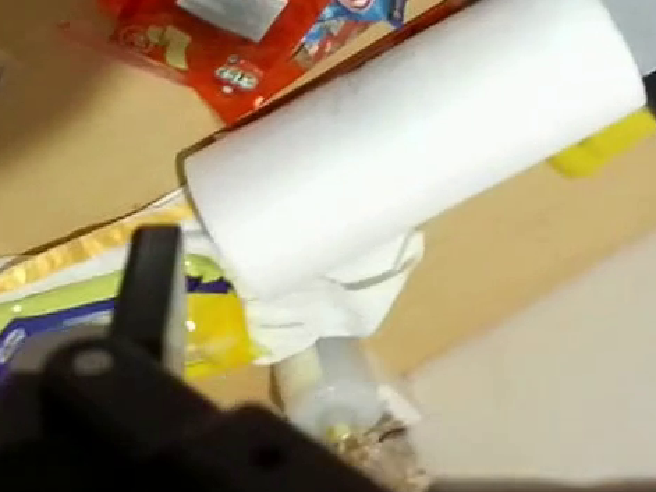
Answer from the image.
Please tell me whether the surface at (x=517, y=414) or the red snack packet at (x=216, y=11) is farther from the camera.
It's the surface at (x=517, y=414).
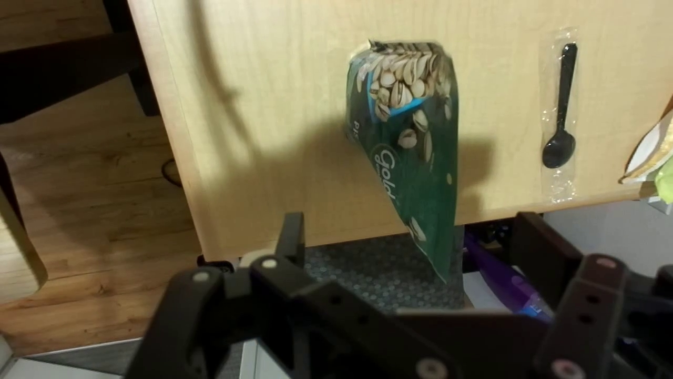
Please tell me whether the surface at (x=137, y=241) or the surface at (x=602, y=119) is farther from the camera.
It's the surface at (x=137, y=241).
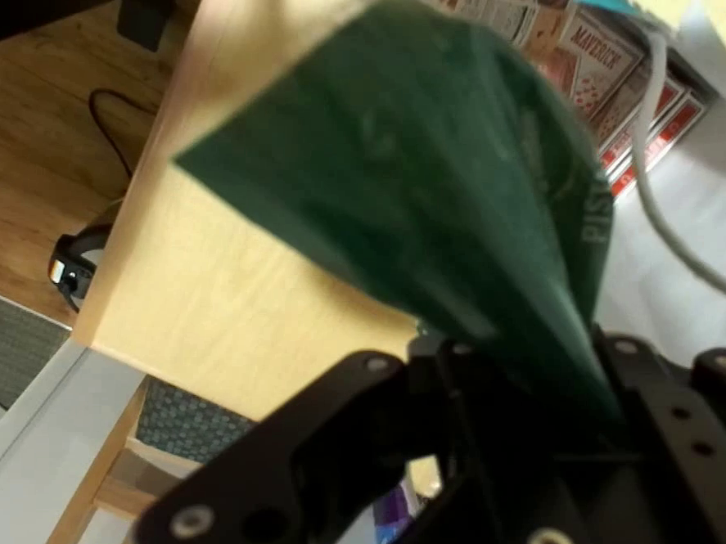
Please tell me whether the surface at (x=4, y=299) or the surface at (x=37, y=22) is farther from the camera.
It's the surface at (x=4, y=299).
